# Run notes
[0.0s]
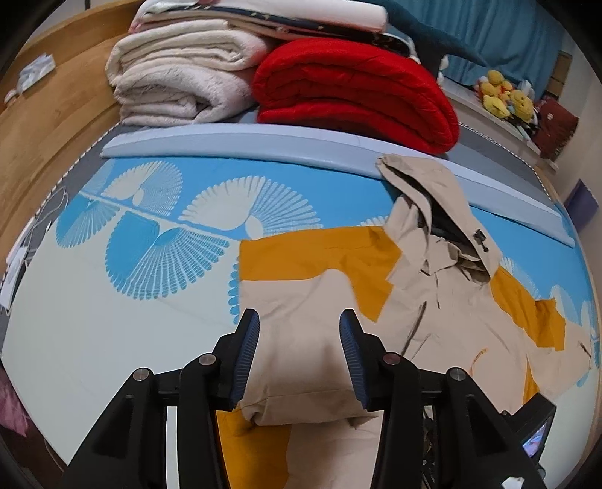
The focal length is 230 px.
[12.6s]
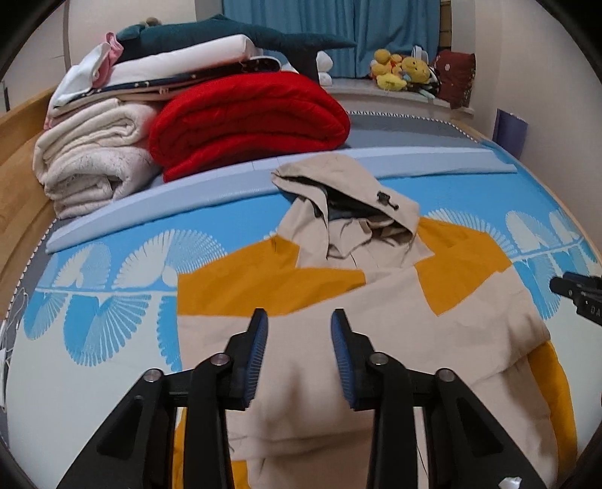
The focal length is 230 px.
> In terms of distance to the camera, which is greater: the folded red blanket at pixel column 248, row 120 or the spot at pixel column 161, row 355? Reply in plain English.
Of the folded red blanket at pixel column 248, row 120 and the spot at pixel column 161, row 355, the more remote from the camera is the folded red blanket at pixel column 248, row 120.
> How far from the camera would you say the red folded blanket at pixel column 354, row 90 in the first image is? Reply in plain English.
The z-distance from the camera to the red folded blanket at pixel column 354, row 90 in the first image is 17.4 in.
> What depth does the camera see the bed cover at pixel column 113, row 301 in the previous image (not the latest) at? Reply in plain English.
The bed cover at pixel column 113, row 301 in the previous image (not the latest) has a depth from the camera of 11.2 in.
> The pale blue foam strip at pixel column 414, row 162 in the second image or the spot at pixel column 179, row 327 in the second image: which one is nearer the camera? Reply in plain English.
Out of the pale blue foam strip at pixel column 414, row 162 in the second image and the spot at pixel column 179, row 327 in the second image, closest to the camera is the spot at pixel column 179, row 327 in the second image.
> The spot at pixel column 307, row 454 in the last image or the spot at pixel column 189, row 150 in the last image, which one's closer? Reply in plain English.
Comparing the spot at pixel column 189, row 150 in the last image with the spot at pixel column 307, row 454 in the last image, the nearer to the camera is the spot at pixel column 307, row 454 in the last image.
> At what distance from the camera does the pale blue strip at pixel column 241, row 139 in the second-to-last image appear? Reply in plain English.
The pale blue strip at pixel column 241, row 139 in the second-to-last image lies at roughly 19.1 in from the camera.
